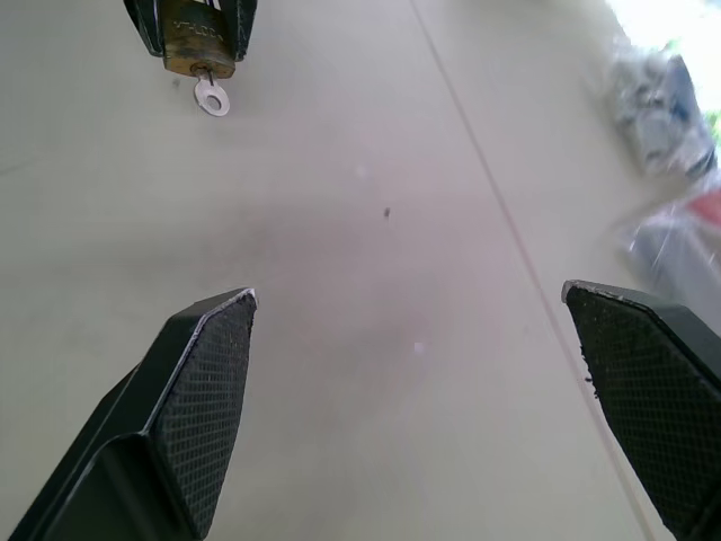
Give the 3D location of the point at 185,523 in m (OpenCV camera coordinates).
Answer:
(-0.025, 0.037, 0.064)

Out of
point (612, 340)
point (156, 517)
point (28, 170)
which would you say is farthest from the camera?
point (28, 170)

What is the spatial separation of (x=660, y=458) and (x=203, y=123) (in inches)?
7.85

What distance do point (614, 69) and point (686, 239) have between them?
205 millimetres

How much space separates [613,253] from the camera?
330 mm

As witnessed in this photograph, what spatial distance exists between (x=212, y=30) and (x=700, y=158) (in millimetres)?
434

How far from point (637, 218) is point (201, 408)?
0.39 meters

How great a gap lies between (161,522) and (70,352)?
0.10m

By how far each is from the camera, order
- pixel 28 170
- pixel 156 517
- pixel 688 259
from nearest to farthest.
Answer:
pixel 156 517 < pixel 28 170 < pixel 688 259

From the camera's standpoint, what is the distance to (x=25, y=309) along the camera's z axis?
0.14 metres

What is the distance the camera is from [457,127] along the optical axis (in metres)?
0.31

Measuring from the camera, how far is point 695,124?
0.40 metres

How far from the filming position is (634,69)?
16.12 inches

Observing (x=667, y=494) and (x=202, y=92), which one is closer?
(x=667, y=494)

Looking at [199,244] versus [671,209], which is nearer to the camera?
[199,244]

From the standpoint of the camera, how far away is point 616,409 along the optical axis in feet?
0.27

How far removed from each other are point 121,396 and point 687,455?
3.23 inches

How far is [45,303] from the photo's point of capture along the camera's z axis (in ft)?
0.46

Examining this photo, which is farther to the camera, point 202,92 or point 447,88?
point 447,88

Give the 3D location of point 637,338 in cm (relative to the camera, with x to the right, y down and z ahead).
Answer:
(4.8, 1.2, 7.5)

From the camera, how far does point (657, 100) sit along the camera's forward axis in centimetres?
39.7

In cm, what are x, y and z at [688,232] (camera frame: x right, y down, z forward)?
(22.9, -2.5, 30.1)

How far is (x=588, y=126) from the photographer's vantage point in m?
0.40
